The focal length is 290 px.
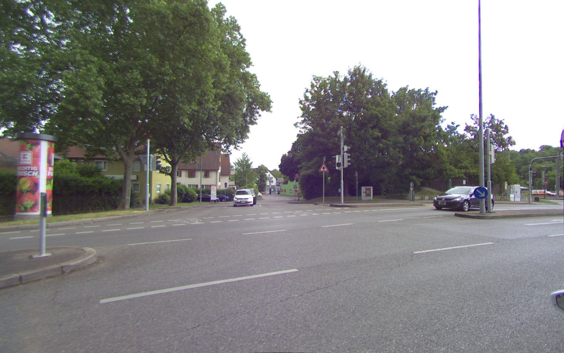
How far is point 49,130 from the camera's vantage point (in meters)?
15.3

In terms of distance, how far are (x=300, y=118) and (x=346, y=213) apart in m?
24.0

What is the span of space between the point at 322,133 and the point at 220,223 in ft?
74.9

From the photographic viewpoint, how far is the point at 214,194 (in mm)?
48326

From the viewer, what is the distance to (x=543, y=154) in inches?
1590

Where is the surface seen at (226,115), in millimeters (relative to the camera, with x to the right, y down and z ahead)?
(-4653, -4938, 23467)

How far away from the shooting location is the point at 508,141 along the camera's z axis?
35111mm

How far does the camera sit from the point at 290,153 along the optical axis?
5800 cm

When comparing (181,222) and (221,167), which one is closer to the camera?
(181,222)

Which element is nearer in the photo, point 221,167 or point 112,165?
point 112,165

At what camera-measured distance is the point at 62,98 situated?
54.7 ft

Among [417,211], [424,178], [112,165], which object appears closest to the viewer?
[417,211]

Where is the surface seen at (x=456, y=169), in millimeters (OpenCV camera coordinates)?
(19018, -920, 31826)

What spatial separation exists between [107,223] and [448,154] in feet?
109

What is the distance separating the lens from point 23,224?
9.70 m

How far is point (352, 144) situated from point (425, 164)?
8.32m

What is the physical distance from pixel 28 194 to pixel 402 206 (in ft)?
65.4

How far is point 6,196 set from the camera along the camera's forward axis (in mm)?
22860

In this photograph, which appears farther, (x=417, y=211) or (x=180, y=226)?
(x=417, y=211)

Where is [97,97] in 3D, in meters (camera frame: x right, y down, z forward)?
(-10.08, -4.21, 15.58)

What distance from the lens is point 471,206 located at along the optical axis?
18989 millimetres

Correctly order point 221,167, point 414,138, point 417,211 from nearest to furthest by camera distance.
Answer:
point 417,211 → point 414,138 → point 221,167

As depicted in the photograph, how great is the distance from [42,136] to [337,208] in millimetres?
15321
